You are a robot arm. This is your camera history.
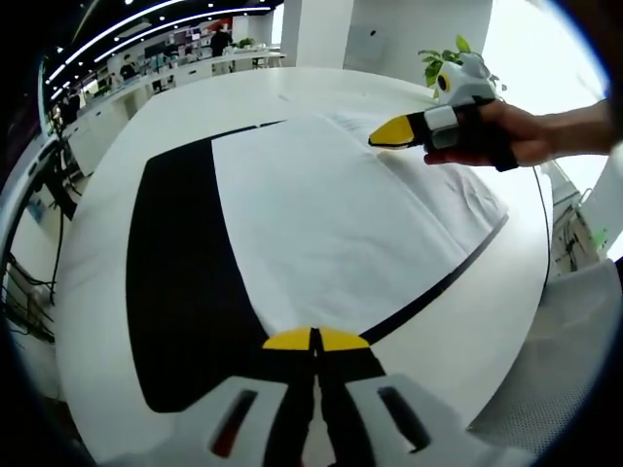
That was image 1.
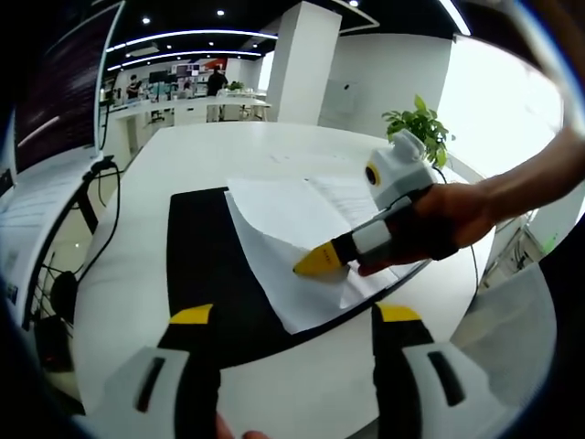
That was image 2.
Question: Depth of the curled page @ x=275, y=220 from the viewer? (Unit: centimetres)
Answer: About 31.6cm

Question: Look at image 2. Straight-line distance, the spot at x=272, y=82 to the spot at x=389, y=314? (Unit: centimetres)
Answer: About 325.9cm

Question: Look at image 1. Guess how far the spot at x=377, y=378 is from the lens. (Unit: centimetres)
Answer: About 6.0cm

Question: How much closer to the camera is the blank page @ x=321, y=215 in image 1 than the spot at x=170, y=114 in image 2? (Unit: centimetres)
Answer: 370.4cm

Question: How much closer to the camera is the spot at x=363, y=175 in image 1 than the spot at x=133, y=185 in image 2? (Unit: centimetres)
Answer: 11.9cm

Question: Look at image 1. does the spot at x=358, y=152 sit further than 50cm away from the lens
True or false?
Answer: False

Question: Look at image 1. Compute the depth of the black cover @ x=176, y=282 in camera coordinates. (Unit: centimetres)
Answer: About 12.8cm

